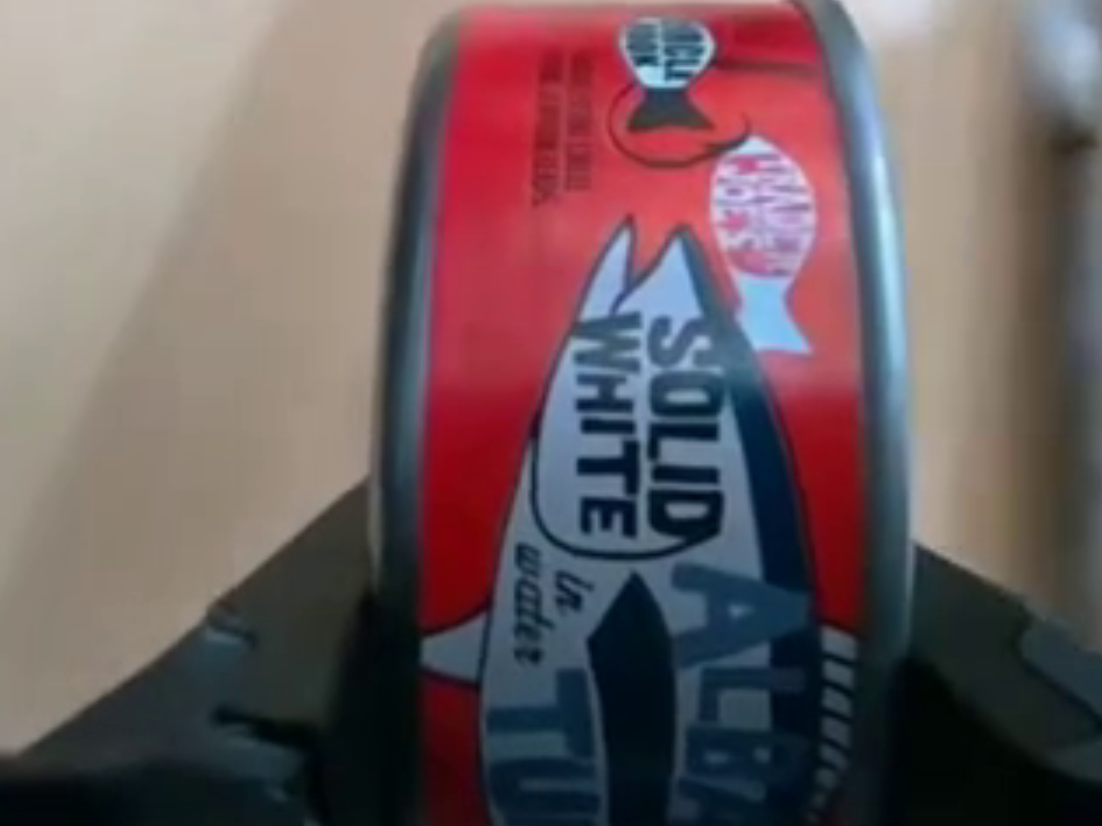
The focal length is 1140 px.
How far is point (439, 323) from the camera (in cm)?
7.3
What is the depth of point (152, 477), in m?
0.169
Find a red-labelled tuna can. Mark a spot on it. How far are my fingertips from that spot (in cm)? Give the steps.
Where the fingertips would meet: pixel (557, 533), depth ≈ 10.9 cm
Red-labelled tuna can: pixel (641, 446), depth ≈ 7.0 cm
Forward = object depth − fingertip depth = 7.0 − 10.9 = -3.9 cm
Right of the fingertips ≈ 0.1 cm
Down from the fingertips ≈ -1.2 cm
Distance = √(forward² + right² + down²) = √((-3.9)² + 0.1² + (-1.2)²) = 4.1 cm
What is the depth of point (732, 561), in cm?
6.9
